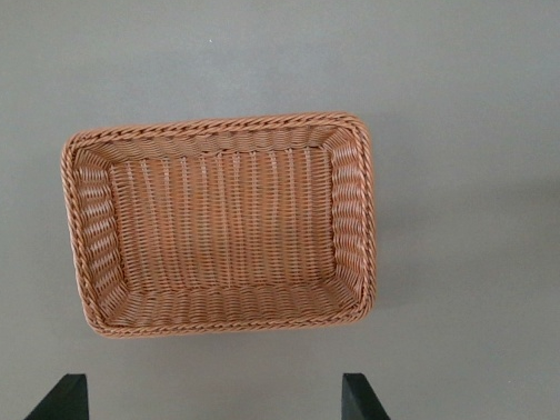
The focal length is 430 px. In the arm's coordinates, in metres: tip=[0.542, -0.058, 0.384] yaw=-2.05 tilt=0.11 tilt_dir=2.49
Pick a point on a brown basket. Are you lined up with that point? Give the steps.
Brown basket: pixel (213, 226)
Where the gripper would land: (240, 210)
Error right in the image ≈ -0.035 m
Error up in the image ≈ -0.019 m
Image right, in the arm's axes = (cos(yaw), sin(yaw)) = (cos(-2.05), sin(-2.05)) = (-0.461, -0.887)
Image up, in the arm's axes = (-sin(yaw), cos(yaw)) = (0.887, -0.461)
Move = error right * image right + error up * image up = -0.035 * (-0.461, -0.887) + (-0.019) * (0.887, -0.461) = (-0.001, 0.040) m
New position = tip + move = (0.542, -0.058) + (-0.001, 0.040) = (0.541, -0.018) m
Distance to move = sqrt((-0.001)^2 + 0.040^2) = 0.040 m
Lined up (within 0.02 m)? 0.040 >= 0.02, so no
